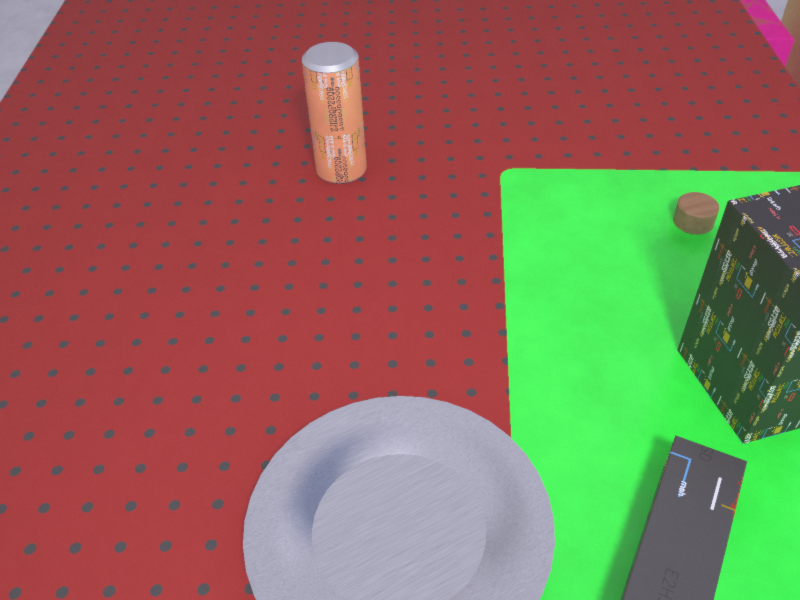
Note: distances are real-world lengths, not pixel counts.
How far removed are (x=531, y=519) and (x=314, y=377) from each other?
20.9 cm

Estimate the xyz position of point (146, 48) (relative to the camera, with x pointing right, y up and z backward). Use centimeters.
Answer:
(-33.0, 32.8, -102.9)

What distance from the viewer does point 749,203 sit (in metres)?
0.53

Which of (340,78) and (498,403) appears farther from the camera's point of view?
(340,78)

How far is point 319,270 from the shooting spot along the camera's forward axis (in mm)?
726

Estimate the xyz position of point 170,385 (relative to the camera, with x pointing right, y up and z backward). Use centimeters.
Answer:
(-18.5, -6.9, -63.8)

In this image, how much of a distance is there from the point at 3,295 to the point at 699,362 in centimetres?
60.4

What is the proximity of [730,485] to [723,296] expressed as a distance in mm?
134

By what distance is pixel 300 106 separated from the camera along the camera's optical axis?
3.021 ft

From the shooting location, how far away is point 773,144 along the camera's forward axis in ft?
2.76

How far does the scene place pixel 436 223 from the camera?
767mm

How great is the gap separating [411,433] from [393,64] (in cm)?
55.7

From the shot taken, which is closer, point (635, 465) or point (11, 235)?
point (635, 465)

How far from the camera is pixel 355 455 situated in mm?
578

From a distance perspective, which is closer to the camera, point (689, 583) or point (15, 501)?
point (689, 583)

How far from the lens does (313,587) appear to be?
20.00 inches

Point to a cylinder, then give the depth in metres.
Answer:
(696,213), 0.729 metres

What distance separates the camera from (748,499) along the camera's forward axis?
551 millimetres
